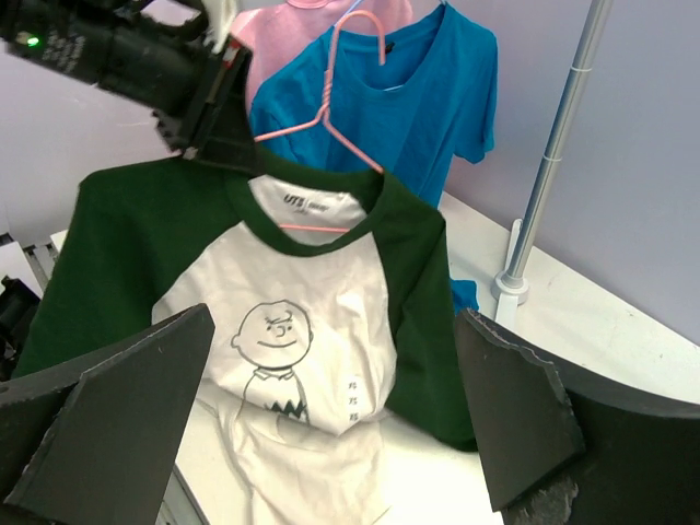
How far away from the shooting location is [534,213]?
23.71 inches

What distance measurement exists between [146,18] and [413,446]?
50.9 centimetres

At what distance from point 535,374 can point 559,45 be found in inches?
28.53

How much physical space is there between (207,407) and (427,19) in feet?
1.924

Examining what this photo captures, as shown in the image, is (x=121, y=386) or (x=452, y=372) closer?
(x=121, y=386)

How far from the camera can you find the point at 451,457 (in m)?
0.523

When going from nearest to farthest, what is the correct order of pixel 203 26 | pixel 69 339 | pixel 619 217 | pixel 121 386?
pixel 121 386
pixel 203 26
pixel 69 339
pixel 619 217

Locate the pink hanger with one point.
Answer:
(327,92)

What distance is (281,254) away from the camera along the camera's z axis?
1.550ft

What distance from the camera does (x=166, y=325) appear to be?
12.1 centimetres

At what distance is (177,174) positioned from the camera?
14.83 inches

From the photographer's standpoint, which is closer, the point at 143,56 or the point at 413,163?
the point at 143,56

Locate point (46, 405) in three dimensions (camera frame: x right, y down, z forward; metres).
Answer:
(-0.050, 0.022, 0.069)

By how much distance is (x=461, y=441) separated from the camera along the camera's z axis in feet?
1.742

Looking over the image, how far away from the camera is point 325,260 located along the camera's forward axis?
50.0 centimetres

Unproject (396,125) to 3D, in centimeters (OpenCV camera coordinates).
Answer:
(6.8, -21.2, 62.9)

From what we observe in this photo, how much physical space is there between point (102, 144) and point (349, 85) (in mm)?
508

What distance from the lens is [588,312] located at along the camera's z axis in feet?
2.314
